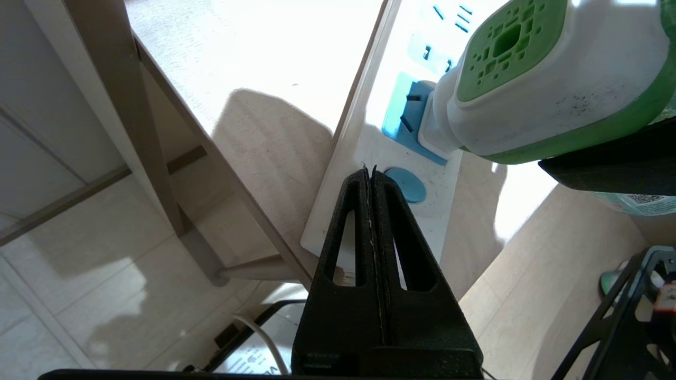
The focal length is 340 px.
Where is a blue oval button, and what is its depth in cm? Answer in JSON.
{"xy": [412, 186], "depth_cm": 15.5}
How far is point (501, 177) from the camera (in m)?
0.231
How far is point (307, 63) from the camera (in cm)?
18.6
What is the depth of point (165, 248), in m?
0.806
